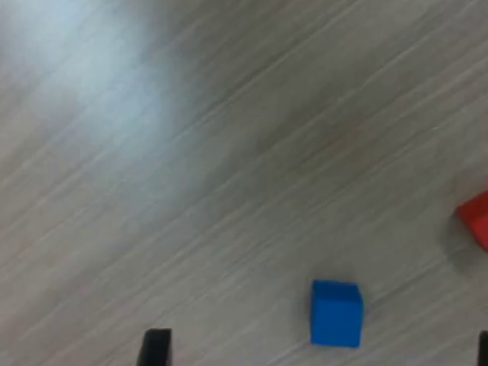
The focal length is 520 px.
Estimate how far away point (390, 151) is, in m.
0.286
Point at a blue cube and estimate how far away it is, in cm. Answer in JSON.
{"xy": [338, 305], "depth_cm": 27.7}
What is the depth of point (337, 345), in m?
0.278
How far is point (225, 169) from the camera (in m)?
0.301
